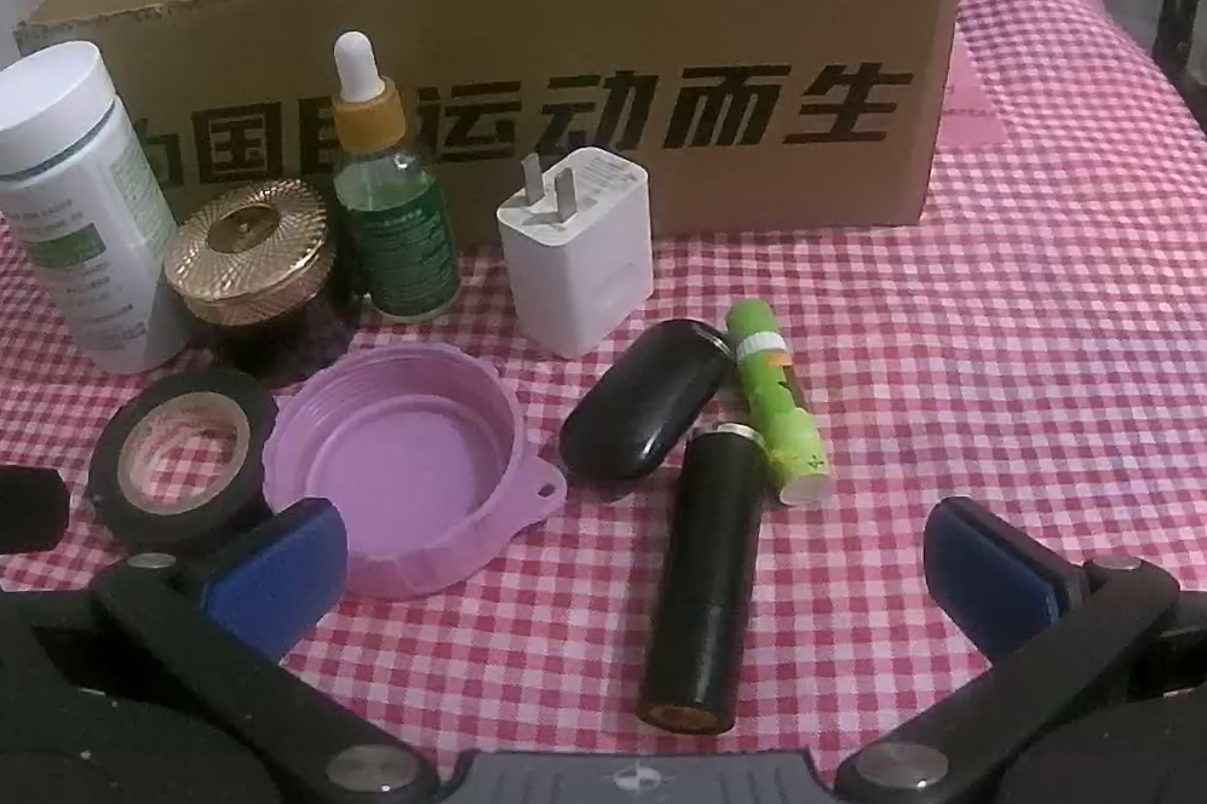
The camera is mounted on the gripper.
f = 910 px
Can you estimate how far the black cylinder @ column 703, row 591 is from the table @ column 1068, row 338? Roughly is fine.
=> 0.15 m.
Can you estimate how far the glossy black oval case @ column 645, row 411 is from the green dropper bottle @ column 392, row 204? Roughly is fine.
=> 0.09 m.
Can you estimate how far the open brown cardboard box @ column 596, row 69 is from the white plug adapter @ column 579, row 263? Roughly is fine.
=> 0.06 m.
Can you estimate how far the white-capped bottle @ column 78, row 204 is from the green tube @ column 776, row 417? Roughly is fine.
=> 0.21 m.
Can you estimate how far the purple lid @ column 402, row 457 is from the ribbed gold lid @ column 252, row 253? Roughly is fine.
=> 0.08 m.
